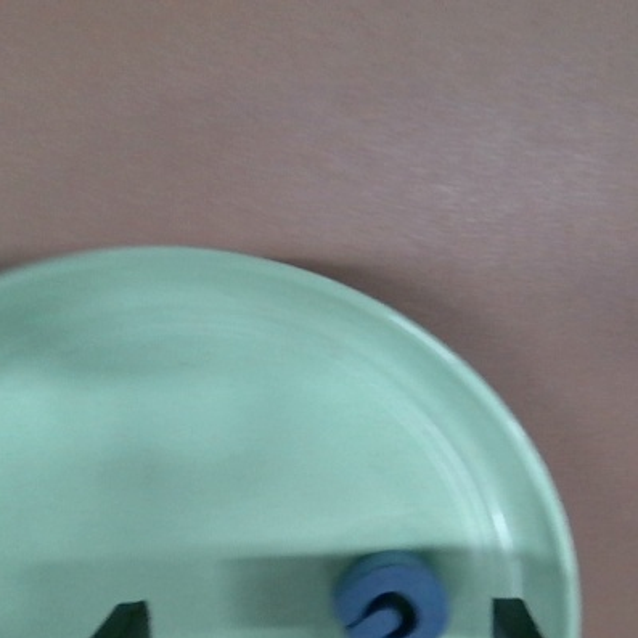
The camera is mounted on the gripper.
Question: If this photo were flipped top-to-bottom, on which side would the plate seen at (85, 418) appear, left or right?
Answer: Left.

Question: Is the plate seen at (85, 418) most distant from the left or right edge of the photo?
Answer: Right.

